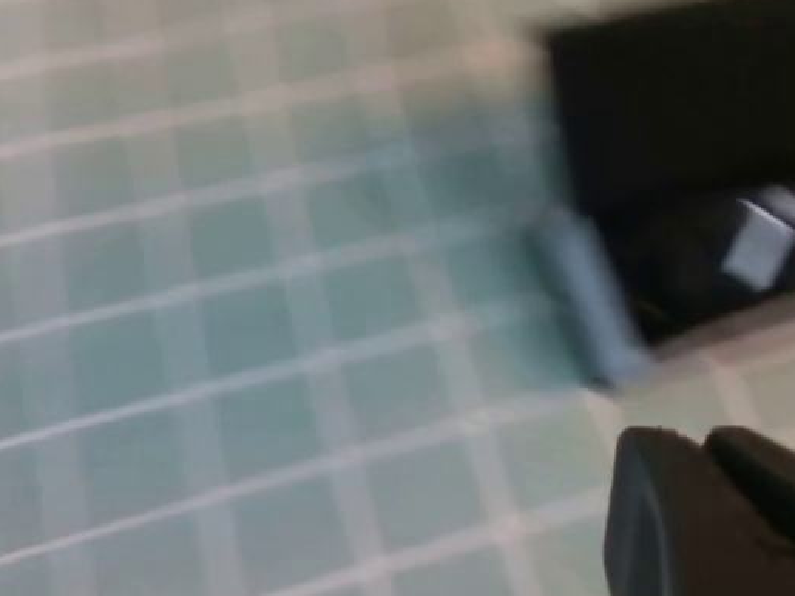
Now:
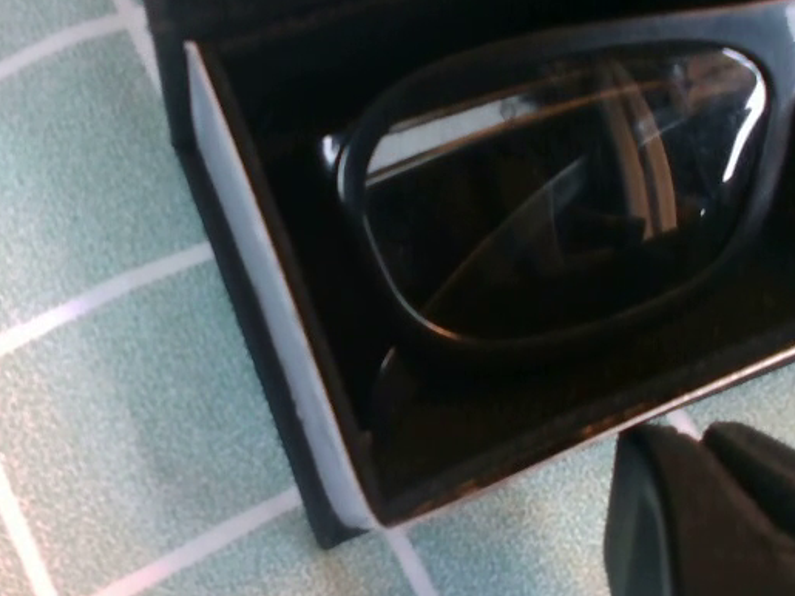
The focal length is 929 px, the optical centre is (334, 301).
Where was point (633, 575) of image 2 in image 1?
on the gripper
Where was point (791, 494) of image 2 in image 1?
on the gripper
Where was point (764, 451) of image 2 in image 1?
on the gripper
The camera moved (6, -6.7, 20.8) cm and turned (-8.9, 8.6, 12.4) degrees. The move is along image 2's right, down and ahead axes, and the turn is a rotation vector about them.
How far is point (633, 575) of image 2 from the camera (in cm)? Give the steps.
Match in image 1: it moves with the camera, so can't triangulate
Depth by eye ≈ 10.3 cm
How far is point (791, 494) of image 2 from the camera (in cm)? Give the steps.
Match in image 1: it moves with the camera, so can't triangulate
Depth by eye ≈ 9.3 cm
